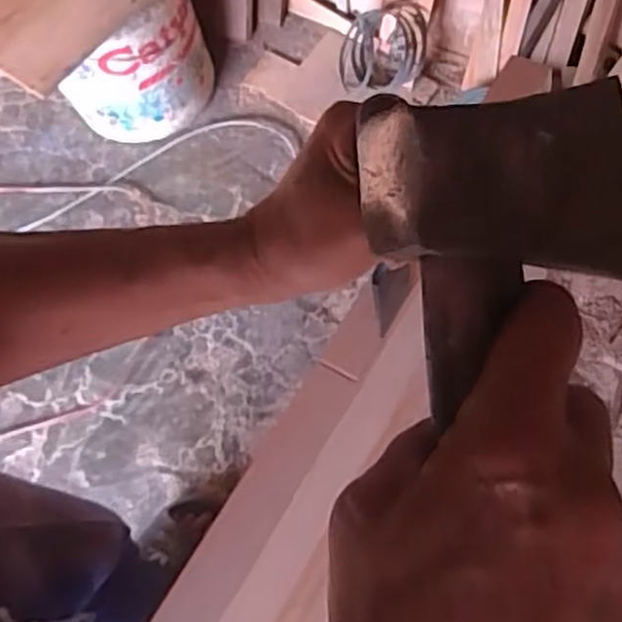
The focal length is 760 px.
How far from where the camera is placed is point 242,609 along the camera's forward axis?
1.662 ft

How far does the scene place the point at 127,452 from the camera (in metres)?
1.324

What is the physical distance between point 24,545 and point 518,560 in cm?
54.9

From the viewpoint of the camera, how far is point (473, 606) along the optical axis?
0.191m

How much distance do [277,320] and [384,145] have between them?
111.7cm

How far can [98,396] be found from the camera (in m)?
1.355

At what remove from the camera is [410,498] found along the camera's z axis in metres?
0.210

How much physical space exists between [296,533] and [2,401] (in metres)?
0.977

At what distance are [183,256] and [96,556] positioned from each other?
562mm

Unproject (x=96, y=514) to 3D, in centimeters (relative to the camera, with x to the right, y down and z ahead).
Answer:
(-19.6, 18.6, 81.2)

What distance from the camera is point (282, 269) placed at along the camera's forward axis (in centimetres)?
35.3

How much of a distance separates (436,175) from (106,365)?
121.4 centimetres

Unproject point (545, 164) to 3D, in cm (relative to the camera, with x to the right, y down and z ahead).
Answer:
(7.9, -4.9, 24.4)

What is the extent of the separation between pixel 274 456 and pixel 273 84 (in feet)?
3.624

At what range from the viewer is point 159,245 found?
36.1 cm

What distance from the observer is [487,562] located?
0.632ft

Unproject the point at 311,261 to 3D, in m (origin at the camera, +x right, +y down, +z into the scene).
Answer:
(0.002, -0.023, 0.346)

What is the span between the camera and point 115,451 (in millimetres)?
1326
